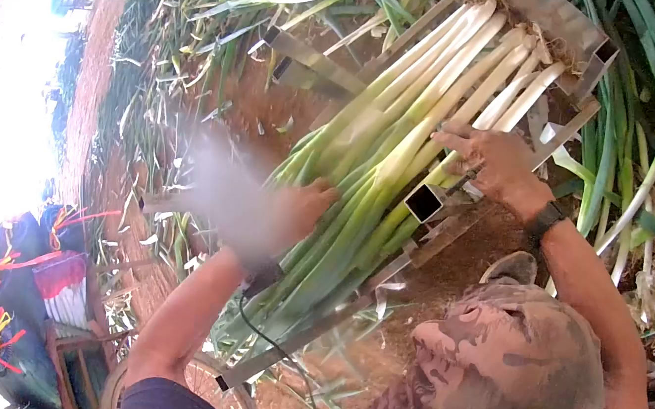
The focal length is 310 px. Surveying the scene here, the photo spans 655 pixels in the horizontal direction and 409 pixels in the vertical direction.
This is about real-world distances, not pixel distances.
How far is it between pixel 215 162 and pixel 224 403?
116.8 centimetres

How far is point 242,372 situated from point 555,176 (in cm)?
69.1

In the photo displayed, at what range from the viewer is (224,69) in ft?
3.480

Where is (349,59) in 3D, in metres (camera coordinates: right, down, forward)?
(0.062, -0.440, 0.847)

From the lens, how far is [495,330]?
165 millimetres

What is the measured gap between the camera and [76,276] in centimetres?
85.8

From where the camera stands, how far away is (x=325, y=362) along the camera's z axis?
83.2 cm

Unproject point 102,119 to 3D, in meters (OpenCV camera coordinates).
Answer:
(-1.972, -0.797, 2.058)

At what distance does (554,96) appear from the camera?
51.2 centimetres

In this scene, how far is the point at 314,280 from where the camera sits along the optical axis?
49.2 centimetres

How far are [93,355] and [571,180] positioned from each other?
5.813ft

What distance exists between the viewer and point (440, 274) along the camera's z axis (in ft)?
2.159

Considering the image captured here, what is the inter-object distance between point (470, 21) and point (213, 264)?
1.787 feet

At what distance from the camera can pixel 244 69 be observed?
3.357 ft

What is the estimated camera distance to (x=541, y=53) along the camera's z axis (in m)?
0.356

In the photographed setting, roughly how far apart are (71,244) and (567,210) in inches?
67.97

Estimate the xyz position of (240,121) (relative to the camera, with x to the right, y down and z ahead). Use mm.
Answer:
(-311, -302, 1032)

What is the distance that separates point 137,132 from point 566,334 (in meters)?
2.017
